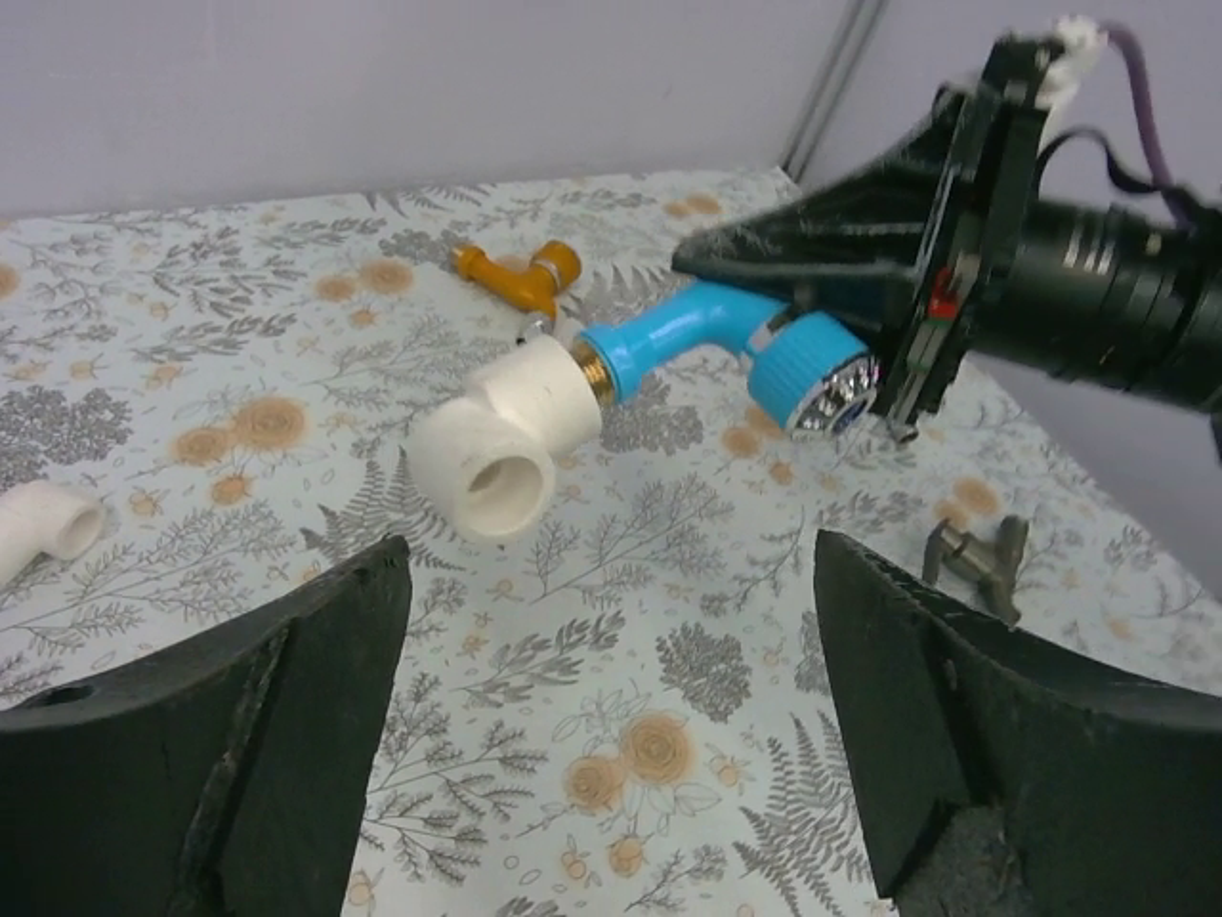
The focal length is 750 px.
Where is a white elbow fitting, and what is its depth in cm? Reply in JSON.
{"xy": [485, 449], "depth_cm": 20.9}
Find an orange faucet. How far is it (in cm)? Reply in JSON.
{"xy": [531, 287], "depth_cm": 59.5}
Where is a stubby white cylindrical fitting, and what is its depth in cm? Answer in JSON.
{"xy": [52, 520], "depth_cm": 37.4}
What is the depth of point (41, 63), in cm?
48.1
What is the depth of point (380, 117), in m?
0.622
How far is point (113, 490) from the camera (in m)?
0.425
